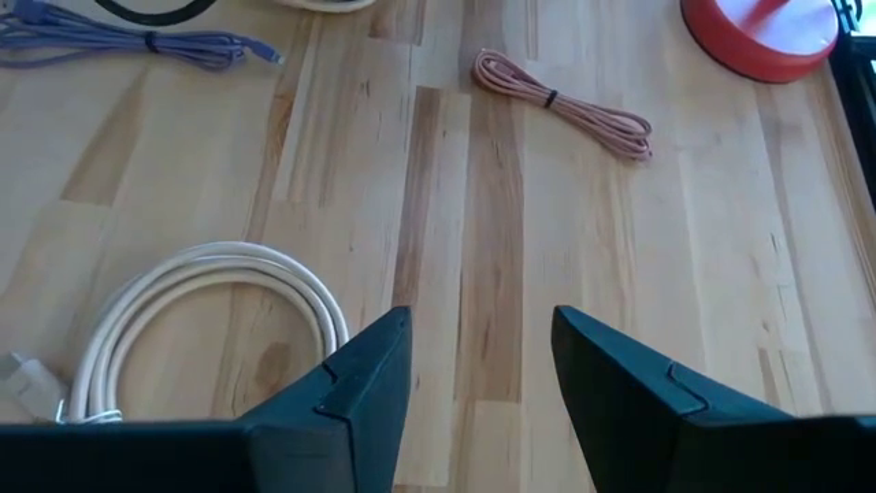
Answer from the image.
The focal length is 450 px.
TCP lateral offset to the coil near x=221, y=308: 150 mm to the left
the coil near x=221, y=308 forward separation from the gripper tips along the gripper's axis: 146 mm
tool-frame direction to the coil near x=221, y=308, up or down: down
